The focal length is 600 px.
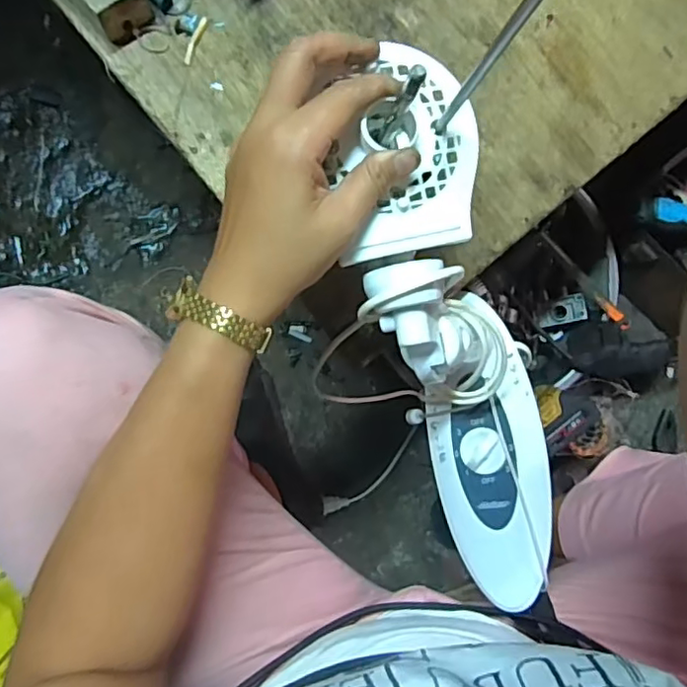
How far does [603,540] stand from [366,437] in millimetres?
300

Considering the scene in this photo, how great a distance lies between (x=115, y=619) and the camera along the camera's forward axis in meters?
0.291

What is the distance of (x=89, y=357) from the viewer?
0.339 meters

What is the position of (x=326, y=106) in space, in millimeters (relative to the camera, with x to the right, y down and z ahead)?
(-8, -116, 293)

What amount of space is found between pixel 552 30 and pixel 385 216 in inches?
10.82

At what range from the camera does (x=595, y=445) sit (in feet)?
2.463

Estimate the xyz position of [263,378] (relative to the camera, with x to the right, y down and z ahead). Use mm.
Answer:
(-99, 43, 736)

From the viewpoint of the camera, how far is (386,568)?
0.759 meters

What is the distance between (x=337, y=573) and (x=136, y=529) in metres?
0.228

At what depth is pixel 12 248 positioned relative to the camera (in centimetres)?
73.9

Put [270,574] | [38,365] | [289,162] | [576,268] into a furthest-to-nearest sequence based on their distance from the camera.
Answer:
[576,268] > [270,574] > [38,365] > [289,162]

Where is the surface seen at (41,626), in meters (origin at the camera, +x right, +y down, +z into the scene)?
(-0.152, 0.142, 0.301)

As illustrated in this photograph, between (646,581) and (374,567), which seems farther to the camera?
(374,567)

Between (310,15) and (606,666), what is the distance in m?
0.464

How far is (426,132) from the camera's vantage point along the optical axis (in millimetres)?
330

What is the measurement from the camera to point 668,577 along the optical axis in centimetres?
43.9

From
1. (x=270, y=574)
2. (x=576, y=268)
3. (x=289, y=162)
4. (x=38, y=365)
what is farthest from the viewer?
(x=576, y=268)

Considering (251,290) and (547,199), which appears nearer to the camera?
(251,290)

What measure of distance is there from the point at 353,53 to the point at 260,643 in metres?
0.385

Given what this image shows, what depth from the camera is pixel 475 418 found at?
463 mm

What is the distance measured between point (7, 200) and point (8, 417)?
537 millimetres

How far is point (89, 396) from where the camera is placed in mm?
331

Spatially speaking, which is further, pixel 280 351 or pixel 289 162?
pixel 280 351
